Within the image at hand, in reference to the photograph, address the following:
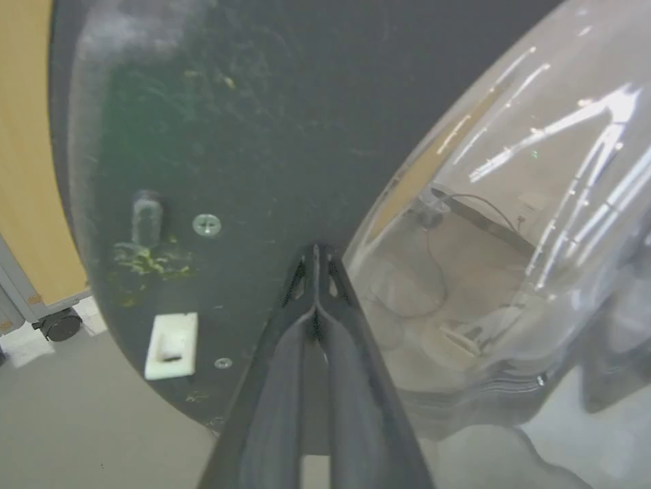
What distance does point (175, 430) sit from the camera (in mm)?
541

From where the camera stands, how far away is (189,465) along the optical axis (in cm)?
50.5

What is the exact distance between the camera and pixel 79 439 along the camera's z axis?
513mm

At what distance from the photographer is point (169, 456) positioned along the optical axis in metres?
0.511

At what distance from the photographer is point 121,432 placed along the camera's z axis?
0.531m

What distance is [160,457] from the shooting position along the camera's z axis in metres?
0.510

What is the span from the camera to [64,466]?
0.483m

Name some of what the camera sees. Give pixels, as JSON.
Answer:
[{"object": "washing machine door", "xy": [245, 122]}]

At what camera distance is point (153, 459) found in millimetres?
507
